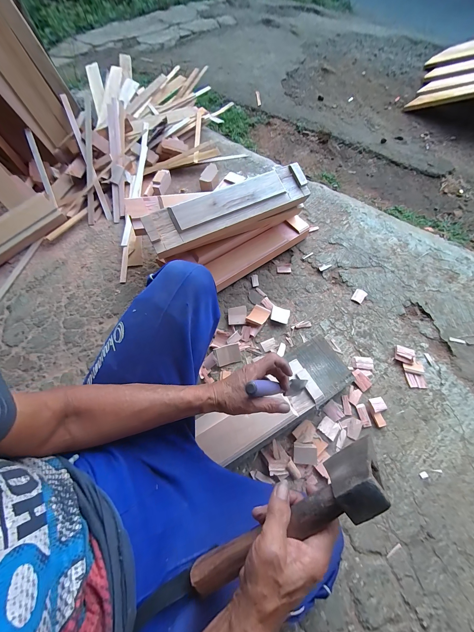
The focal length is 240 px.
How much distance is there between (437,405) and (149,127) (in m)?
1.492

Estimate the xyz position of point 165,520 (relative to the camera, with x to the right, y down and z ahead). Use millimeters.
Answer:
(-101, 289, 337)

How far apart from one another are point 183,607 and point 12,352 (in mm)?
783

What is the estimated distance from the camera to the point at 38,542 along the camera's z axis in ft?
0.672

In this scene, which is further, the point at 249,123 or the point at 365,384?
the point at 249,123

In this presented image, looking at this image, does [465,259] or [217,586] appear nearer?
[217,586]

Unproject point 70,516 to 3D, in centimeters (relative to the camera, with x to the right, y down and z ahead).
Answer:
(-18.5, 22.2, 26.5)

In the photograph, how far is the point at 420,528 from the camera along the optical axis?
20.67 inches

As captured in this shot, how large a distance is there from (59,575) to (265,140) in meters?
1.689

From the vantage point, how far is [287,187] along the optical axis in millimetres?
716

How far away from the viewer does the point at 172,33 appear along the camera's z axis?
186.9 cm

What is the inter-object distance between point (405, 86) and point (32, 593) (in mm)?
2740

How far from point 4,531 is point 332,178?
4.821ft

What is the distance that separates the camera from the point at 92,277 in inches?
33.03

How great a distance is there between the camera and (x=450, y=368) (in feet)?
2.211

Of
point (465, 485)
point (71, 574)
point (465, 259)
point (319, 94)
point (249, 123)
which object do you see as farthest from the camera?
point (319, 94)

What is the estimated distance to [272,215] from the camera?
29.06 inches

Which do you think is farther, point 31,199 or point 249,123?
point 249,123

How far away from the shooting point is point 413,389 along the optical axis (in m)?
0.655

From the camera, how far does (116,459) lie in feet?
1.161

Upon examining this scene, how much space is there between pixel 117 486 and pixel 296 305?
63.9cm

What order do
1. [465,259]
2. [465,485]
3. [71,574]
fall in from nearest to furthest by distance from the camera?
[71,574]
[465,485]
[465,259]

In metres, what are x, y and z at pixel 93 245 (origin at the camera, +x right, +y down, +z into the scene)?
(-0.541, -0.264, 0.900)
